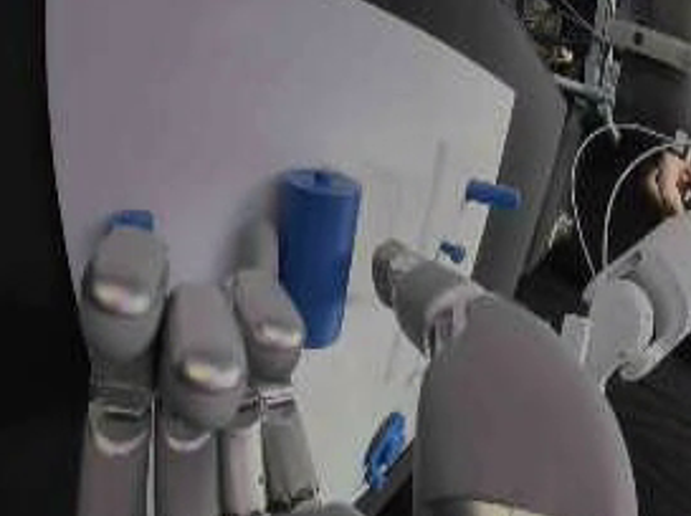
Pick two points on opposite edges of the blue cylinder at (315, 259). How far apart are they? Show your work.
Real size: about 3.0 cm
Edges: (279, 259), (353, 259)
Size in the image = 353 - 279 = 74 px
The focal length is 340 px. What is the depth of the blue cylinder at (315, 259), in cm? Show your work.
Distance = focal length * real size / size in the image = 340 * 3.0 / 74 = 13.8 cm
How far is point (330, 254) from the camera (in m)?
0.134
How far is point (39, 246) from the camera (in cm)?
8.7
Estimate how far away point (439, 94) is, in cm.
20.2
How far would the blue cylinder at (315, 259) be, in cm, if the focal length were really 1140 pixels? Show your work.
Distance = focal length * real size / size in the image = 1140 * 3.0 / 74 = 46.2 cm
